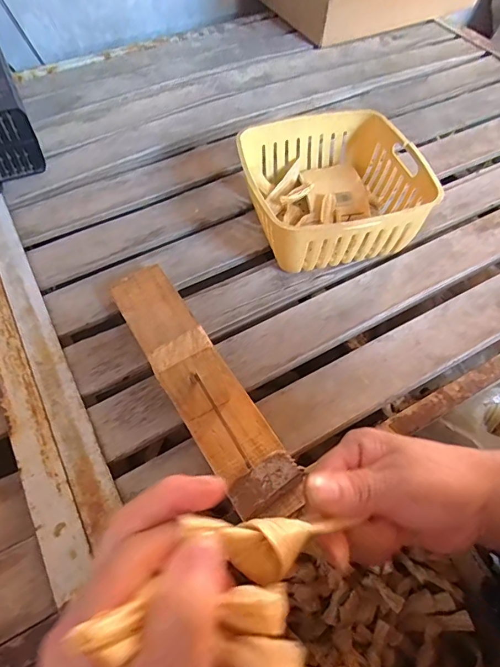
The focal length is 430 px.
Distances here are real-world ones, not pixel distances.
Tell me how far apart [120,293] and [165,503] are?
0.286 metres

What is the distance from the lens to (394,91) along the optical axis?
2.217 ft

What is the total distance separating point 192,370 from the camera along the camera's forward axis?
11.75 inches

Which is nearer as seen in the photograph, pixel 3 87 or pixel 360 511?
pixel 360 511

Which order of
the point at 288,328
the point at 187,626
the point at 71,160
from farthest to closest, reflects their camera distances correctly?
the point at 71,160 > the point at 288,328 > the point at 187,626

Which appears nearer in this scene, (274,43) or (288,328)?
(288,328)

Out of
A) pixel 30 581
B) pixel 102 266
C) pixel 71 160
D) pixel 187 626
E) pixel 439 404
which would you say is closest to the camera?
pixel 187 626

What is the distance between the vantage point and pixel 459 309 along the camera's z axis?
448mm

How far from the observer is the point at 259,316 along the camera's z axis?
0.450 meters

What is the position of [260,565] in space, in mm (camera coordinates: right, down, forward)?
(5, 104, 192)

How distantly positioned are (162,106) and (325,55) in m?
0.292

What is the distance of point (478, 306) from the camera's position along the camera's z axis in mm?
456

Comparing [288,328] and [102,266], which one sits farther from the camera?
[102,266]

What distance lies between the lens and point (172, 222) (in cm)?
51.4

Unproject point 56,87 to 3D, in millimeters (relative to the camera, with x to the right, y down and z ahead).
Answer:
(-307, -390, 678)

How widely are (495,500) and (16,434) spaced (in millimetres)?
373

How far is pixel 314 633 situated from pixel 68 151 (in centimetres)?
66.0

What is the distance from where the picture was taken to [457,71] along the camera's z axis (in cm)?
69.0

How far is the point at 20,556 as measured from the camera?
33.8cm

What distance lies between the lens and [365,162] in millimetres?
536

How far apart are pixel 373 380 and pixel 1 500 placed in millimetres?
346

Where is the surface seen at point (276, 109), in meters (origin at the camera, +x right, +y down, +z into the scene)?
(0.038, -0.327, 0.624)

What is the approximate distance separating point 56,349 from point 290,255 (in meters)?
0.253
